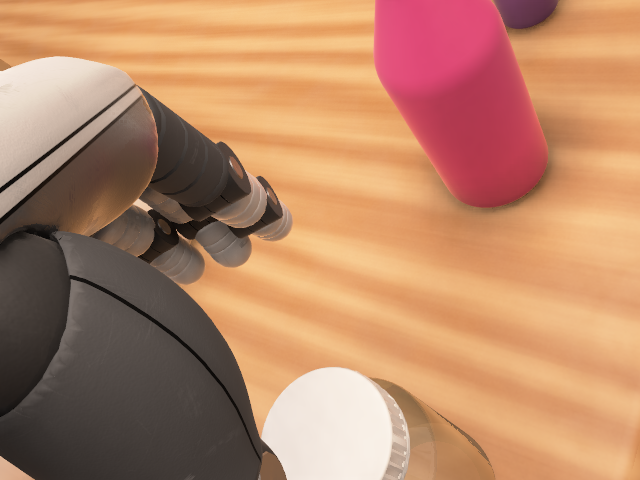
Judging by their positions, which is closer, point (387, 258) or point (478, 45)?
point (478, 45)

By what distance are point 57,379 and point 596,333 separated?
307 millimetres

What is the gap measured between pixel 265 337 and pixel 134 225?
8.19 inches

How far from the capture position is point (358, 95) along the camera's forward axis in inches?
20.28

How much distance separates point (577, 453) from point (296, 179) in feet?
0.96

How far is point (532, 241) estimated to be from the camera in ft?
1.24

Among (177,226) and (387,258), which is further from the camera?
(387,258)

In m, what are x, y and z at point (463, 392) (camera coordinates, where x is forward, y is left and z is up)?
(0.354, -0.083, -0.088)

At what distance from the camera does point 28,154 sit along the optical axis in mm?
108

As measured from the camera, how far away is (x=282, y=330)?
1.443 feet

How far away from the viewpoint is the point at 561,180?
15.21 inches

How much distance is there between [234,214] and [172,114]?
0.06m

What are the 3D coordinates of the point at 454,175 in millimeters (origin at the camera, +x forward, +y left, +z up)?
(375, -82, 40)

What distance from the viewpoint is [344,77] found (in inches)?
21.05

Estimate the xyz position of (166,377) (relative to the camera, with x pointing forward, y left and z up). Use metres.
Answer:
(0.105, 0.026, -0.024)

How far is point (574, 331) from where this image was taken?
340 mm

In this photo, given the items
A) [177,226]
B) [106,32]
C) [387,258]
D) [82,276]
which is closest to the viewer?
[82,276]

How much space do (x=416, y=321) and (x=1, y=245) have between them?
0.32m

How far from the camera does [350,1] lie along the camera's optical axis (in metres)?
0.58

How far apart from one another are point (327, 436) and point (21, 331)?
0.17 m

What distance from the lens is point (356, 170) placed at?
0.48 metres

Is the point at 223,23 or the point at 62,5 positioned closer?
the point at 223,23

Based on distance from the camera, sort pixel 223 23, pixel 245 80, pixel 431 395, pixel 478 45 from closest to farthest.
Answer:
1. pixel 478 45
2. pixel 431 395
3. pixel 245 80
4. pixel 223 23
